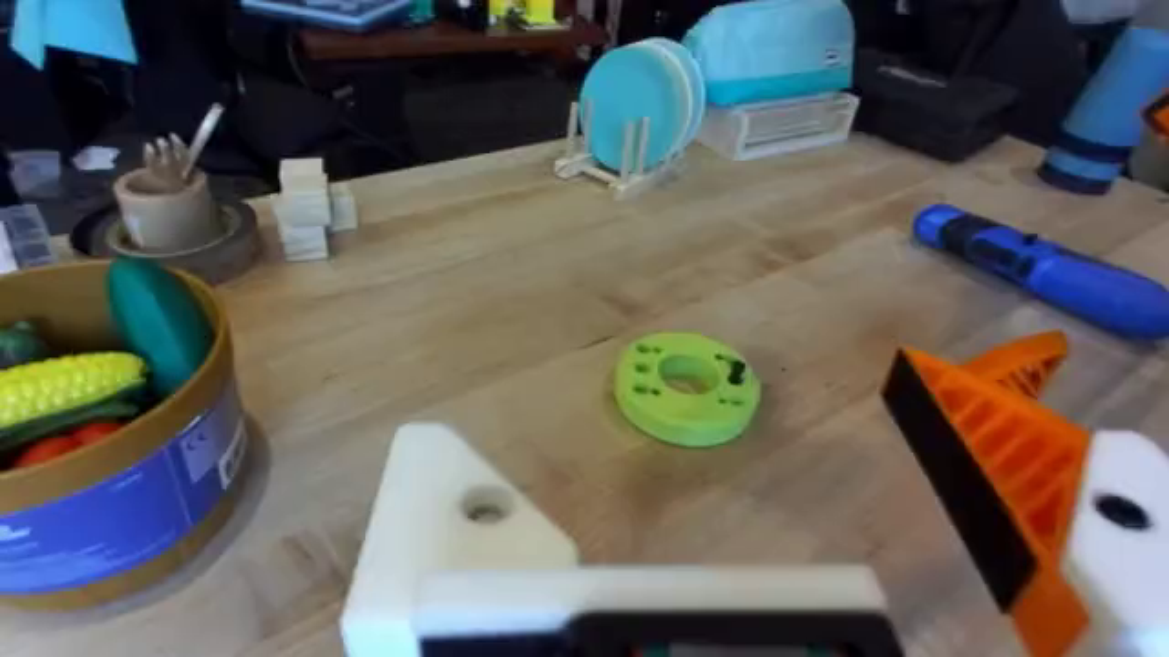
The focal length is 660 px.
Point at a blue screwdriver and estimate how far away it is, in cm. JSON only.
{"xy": [1047, 271], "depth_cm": 53.7}
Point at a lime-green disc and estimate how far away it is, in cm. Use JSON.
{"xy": [685, 387], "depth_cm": 42.9}
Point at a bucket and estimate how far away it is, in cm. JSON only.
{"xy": [126, 493], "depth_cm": 25.5}
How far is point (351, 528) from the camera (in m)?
0.334
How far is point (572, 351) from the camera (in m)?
0.457
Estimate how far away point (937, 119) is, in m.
0.774
